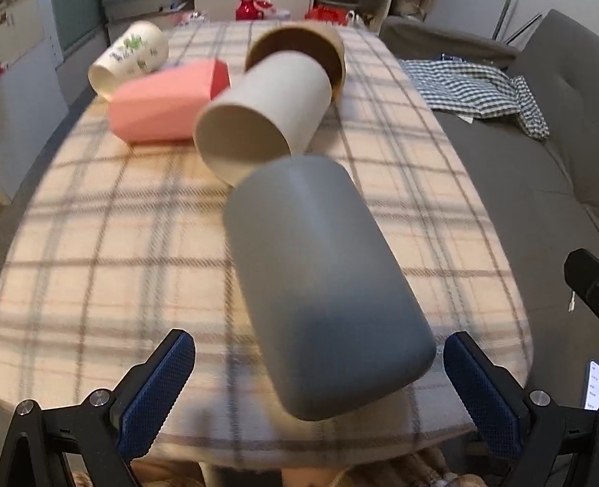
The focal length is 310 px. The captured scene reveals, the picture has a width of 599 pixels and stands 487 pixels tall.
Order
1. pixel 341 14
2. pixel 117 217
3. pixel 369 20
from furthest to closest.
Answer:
pixel 369 20, pixel 341 14, pixel 117 217

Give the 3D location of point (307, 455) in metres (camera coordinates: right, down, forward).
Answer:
(0.003, 0.103, 0.123)

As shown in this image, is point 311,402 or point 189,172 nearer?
point 311,402

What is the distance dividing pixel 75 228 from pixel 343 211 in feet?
0.631

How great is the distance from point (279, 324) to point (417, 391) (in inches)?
3.76

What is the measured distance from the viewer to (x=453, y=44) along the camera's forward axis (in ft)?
2.630

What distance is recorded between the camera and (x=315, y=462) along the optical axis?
0.122 meters

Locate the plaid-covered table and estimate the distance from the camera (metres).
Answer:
[131,244], 0.178 metres

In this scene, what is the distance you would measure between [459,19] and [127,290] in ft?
6.352

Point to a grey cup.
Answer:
(325, 284)

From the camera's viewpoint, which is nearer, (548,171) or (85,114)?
(85,114)

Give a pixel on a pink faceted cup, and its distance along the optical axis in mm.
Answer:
(166, 105), 192 mm

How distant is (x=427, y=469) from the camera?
176 mm

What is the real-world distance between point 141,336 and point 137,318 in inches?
0.42

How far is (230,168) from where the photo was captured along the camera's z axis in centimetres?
20.5

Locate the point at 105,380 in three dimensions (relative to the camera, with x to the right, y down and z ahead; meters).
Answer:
(-0.108, 0.074, 0.131)

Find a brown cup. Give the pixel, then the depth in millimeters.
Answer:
(305, 46), 212 millimeters

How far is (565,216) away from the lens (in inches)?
20.94

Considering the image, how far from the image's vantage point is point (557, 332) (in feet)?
1.206

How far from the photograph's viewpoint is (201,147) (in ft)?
0.622

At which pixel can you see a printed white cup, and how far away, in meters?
[131,55], 0.246 meters

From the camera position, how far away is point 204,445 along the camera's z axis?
0.121 metres
